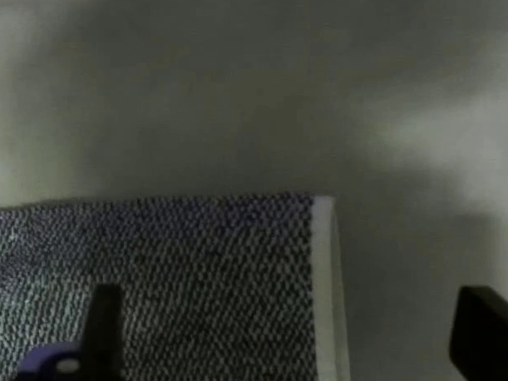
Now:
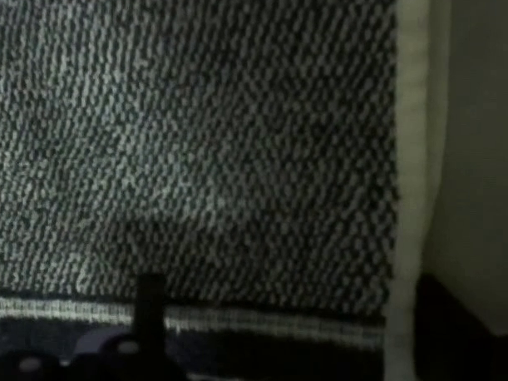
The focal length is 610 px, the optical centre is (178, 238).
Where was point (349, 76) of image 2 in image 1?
[285, 342]
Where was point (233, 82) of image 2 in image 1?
[207, 343]
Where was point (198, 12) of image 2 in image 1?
[184, 302]
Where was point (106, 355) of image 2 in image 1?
on the gripper
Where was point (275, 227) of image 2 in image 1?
out of view
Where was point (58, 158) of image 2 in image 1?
out of view
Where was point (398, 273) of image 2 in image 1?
out of view
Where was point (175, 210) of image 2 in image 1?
out of view
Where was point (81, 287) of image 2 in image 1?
out of view
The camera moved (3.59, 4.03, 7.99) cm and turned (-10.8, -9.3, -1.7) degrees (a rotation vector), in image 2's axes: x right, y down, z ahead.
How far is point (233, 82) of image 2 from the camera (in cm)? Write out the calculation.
Match in image 1: (207, 343)
Lens distortion: small
Corrected for the turn = (207, 343) rotated by (10.8, 9.3, 1.7) degrees = (306, 230)
Shift in y = 230 - 82 = 148 px
Pixels from centre = 230 - 238 = -8 px
Depth = (focal length × move down - pixels from centre × move ahead) / shift = (610 × 4.03 - (-8) × 7.99) / 148 = (2458.3 - (-63.92)) / 148 = 2522.22 / 148 = 17.0 cm
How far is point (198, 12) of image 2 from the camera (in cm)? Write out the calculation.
Match in image 1: (184, 302)
Lens distortion: small
Corrected for the turn = (184, 302) rotated by (10.8, 9.3, 1.7) degrees = (284, 188)
Shift in y = 188 - 12 = 176 px
Pixels from centre = 188 - 238 = -50 px
Depth = (focal length × move down - pixels from centre × move ahead) / shift = (610 × 4.03 - (-50) × 7.99) / 176 = (2458.3 - (-399.5)) / 176 = 2857.8 / 176 = 16.2 cm
